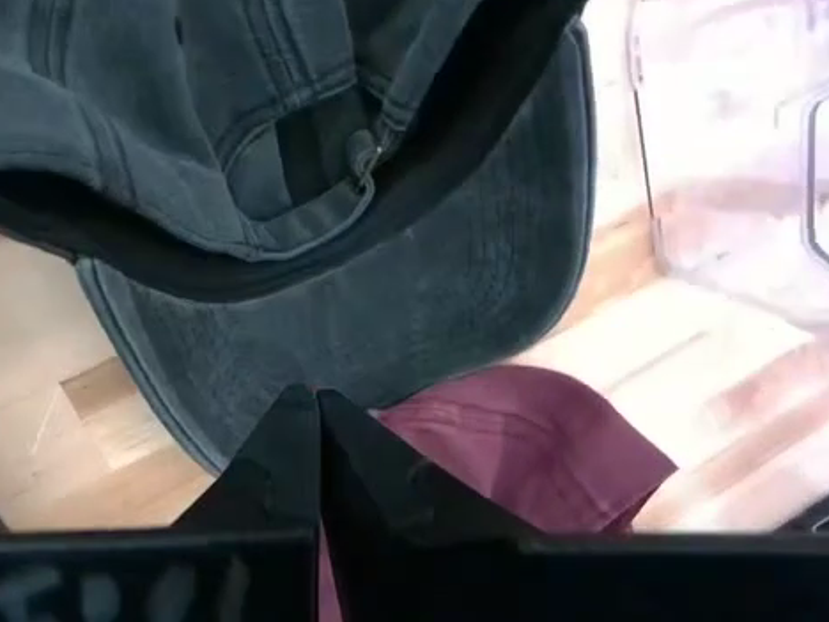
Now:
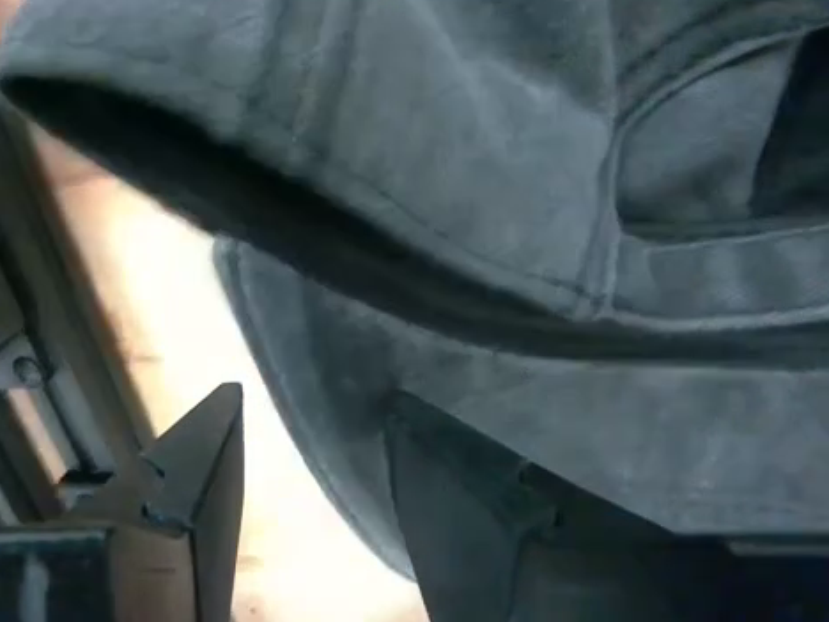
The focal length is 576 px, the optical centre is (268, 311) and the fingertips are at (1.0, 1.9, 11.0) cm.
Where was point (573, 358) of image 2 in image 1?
[256, 294]
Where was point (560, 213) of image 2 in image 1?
[224, 211]
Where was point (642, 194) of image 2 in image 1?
[245, 201]
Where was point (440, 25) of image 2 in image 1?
[136, 137]
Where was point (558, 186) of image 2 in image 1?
[217, 200]
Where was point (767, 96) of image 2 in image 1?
[274, 150]
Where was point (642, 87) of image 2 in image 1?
[225, 154]
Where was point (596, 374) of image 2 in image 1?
[268, 300]
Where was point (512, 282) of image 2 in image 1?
[221, 247]
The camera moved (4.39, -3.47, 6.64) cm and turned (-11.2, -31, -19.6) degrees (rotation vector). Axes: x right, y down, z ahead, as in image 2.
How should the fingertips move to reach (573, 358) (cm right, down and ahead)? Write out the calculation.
Match in image 1: (256, 294)
Lens distortion: small
Corrected for the turn = (256, 294) rotated by (11.2, 31, 19.6) degrees = (627, 224)
Disparity in y = 224 − 358 = -134 px
Pixels from centre = 224 − 311 = -87 px
Depth = (focal length × move down − pixels from centre × move ahead) ÷ disparity = (576 × (-3.47) − (-87) × 6.64) ÷ (-134) = (-1998.72 − (-577.68)) ÷ (-134) = -1421.04 ÷ (-134) = 10.6 cm
Right of the camera = (x − centre x) × depth ÷ focal length = (573 − 268) × 10.6 ÷ 576 = 5.6 cm
Down from the camera = (y − centre y) × depth ÷ focal length = (358 − 311) × 10.6 ÷ 576 = 0.9 cm
From the fingertips = (right, down, depth) − fingertips = (5.6, 0.9, 10.6) − (1.0, 1.9, 11.0) = (4.6, -1.0, -0.4) cm
Between the fingers? maybe
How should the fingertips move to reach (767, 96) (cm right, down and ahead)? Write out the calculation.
Match in image 1: (274, 150)
Lens distortion: too large to triangulate
Depth by eye ≈ 9.2 cm
Right of the camera = (x − centre x) × depth ÷ focal length = (767 − 268) × 9.2 ÷ 576 = 8.0 cm
Down from the camera = (y − centre y) × depth ÷ focal length = (96 − 311) × 9.2 ÷ 576 = -3.4 cm
From the fingertips = (right, down, depth) − fingertips = (8.0, -3.4, 9.2) − (1.0, 1.9, 11.0) = (7.0, -5.3, -1.8) cm
Between the fingers? no
